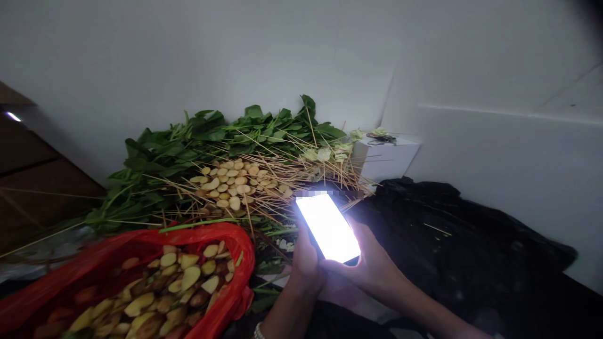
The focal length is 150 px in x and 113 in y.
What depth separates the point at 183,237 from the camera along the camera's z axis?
29.4 cm

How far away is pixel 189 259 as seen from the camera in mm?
284

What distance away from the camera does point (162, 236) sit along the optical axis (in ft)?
0.973

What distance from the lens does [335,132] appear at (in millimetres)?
563

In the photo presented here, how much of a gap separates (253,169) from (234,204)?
13.6cm

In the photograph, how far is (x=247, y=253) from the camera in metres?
0.274

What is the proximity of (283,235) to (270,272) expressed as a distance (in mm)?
92

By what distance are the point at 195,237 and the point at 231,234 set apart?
2.86 inches

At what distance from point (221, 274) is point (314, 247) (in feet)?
0.639

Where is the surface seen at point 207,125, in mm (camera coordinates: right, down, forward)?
(-293, -180, 433)

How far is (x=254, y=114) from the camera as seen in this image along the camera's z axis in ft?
1.695

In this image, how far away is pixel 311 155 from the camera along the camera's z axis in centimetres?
56.8

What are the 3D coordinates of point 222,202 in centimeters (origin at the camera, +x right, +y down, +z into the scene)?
(-21.0, 10.3, 36.5)

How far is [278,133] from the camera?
49.4cm

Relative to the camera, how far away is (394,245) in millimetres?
344

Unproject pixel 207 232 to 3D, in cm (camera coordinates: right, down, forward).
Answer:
(-20.0, 16.4, 29.6)

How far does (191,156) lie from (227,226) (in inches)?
11.86

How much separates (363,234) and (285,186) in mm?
258
